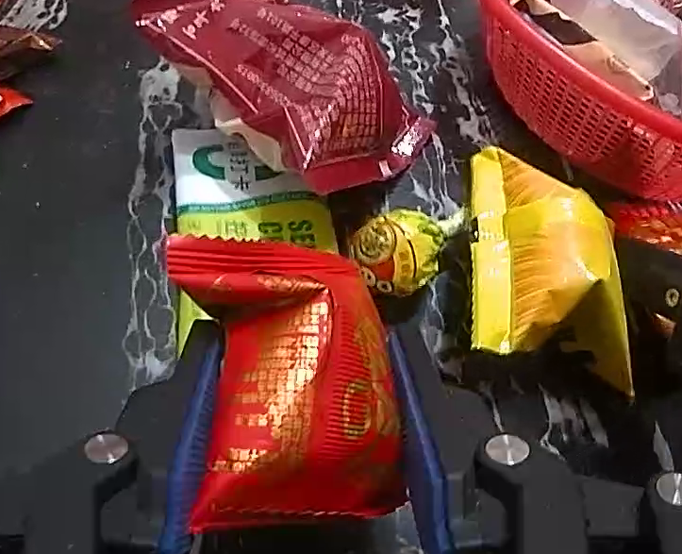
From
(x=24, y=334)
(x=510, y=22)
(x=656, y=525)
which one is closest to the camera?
(x=656, y=525)

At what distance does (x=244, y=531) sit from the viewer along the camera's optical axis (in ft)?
0.444

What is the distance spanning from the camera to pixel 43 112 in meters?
0.200

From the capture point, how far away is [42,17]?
234 millimetres

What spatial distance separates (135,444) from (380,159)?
132 mm

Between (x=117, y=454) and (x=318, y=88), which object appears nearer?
(x=117, y=454)

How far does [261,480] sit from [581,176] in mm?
188

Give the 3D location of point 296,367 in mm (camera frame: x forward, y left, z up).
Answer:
(98, 7, -15)

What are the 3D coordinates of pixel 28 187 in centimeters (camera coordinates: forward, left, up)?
(18.0, 10.9, 2.9)

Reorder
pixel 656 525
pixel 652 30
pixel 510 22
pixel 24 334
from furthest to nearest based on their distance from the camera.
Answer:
1. pixel 652 30
2. pixel 510 22
3. pixel 24 334
4. pixel 656 525

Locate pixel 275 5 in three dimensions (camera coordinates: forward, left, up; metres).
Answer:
(0.173, 0.021, 0.088)

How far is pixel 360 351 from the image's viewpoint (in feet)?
0.345

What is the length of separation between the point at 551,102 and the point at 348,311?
0.433ft

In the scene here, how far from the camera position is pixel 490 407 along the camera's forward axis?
164 mm

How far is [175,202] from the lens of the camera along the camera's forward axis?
0.613 feet

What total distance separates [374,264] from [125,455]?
9.8 cm

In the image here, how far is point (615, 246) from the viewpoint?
6.71 inches

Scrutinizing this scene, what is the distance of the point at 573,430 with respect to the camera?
0.532 ft

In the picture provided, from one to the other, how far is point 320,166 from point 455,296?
0.208ft

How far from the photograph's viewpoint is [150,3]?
0.514ft

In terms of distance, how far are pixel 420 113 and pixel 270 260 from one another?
142 mm

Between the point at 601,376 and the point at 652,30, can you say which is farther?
the point at 652,30

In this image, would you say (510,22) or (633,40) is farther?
(633,40)
